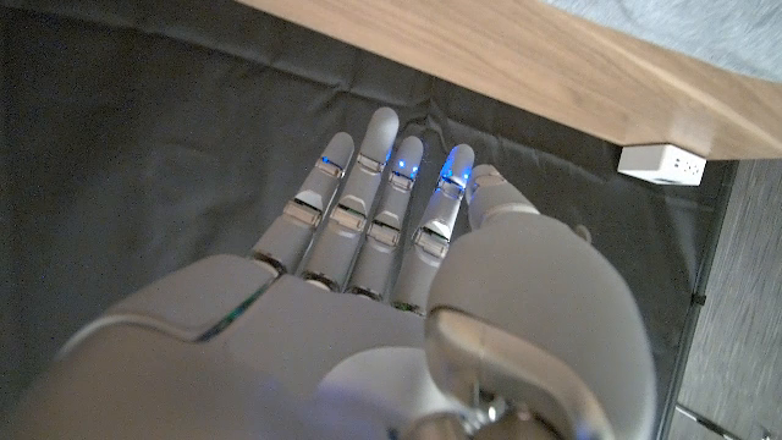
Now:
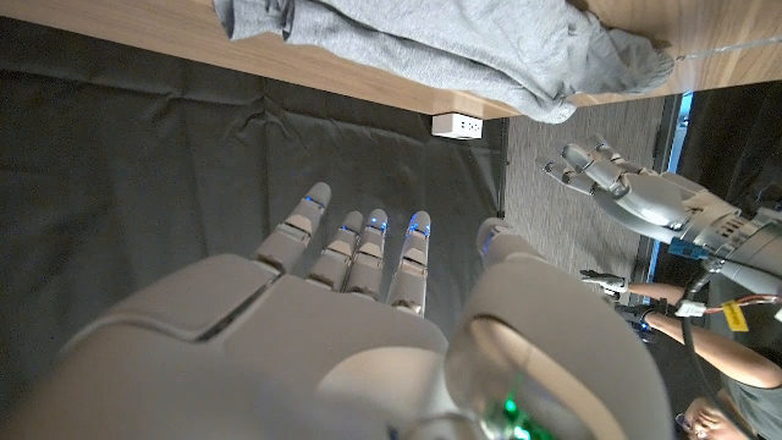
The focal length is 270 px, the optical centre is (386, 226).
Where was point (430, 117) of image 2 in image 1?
[619, 149]
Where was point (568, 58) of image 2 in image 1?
out of view
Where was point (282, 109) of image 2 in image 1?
[446, 116]
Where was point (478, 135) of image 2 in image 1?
[694, 180]
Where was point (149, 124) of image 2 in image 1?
[312, 115]
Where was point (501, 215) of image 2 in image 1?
[699, 302]
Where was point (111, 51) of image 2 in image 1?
[296, 35]
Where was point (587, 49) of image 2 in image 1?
out of view
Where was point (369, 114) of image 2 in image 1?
[543, 134]
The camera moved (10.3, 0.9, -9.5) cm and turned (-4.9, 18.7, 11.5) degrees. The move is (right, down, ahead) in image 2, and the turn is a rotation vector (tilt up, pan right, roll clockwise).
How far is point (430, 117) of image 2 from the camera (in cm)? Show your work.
Same point in image 1: (619, 149)
Lens distortion: small, but non-square pixels can throw off triangulation
Depth ≈ 70.1 cm
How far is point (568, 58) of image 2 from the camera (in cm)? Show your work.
Same point in image 1: out of view, so can't triangulate
Depth ≈ 30.8 cm
